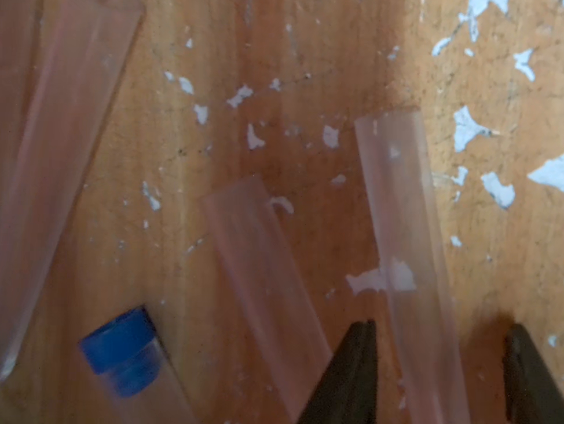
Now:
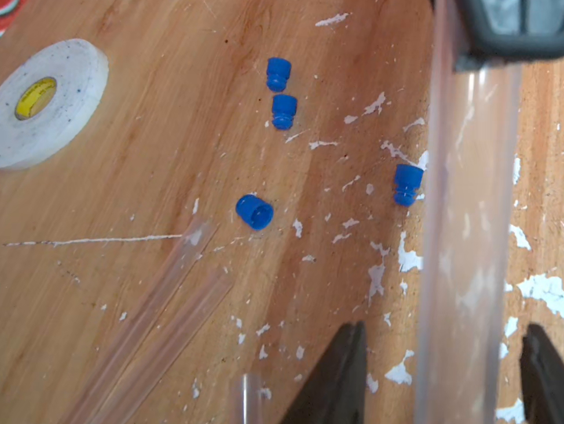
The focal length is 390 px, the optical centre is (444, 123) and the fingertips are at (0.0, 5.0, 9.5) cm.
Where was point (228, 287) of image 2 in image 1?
[135, 18]
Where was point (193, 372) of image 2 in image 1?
[136, 171]
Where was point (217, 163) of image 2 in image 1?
out of view
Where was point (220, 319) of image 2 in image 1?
[147, 81]
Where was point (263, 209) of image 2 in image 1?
out of view
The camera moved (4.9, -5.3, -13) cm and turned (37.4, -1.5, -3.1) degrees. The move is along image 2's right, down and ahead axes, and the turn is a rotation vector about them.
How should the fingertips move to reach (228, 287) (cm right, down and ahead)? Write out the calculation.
In image 1: (135, 18)
Lens distortion: small
Without the rotation = (135, 18) rotated by (-37.4, 1.5, 3.1) degrees = (142, 265)
Disparity in x = 142 - 228 = -86 px
Pixels from centre = 142 - 444 = -302 px
Depth = (focal length × move right - pixels from centre × move ahead) / disparity = (390 × 4.9 - (-302) × (-13)) / (-86) = (1911 - 3926) / (-86) = -2015 / (-86) = 23.4 cm
Right of the camera ≈ -13.0 cm
Down from the camera ≈ 9.3 cm
Offset = (right, down, depth) - fingertips = (-13.0, 9.3, 23.4) - (0.0, 5.0, 9.5) = (-13.0, 4.3, 13.9) cm
Between the fingers? no
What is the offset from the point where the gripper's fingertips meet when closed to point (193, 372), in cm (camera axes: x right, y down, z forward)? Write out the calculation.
In image 1: (136, 171)
Lens distortion: small
Without the rotation = (136, 171) rotated by (-37.4, 1.5, 3.1) degrees = (35, 471)
Disparity in x = 35 - 193 = -158 px
Pixels from centre = 35 - 444 = -409 px
Depth = (focal length × move right - pixels from centre × move ahead) / disparity = (390 × 4.9 - (-409) × (-13)) / (-158) = (1911 - 5317) / (-158) = -3406 / (-158) = 21.6 cm
Right of the camera ≈ -14.0 cm
Down from the camera ≈ 12.9 cm
Offset = (right, down, depth) - fingertips = (-14.0, 12.9, 21.6) - (0.0, 5.0, 9.5) = (-14.0, 7.9, 12.1) cm
Between the fingers? no
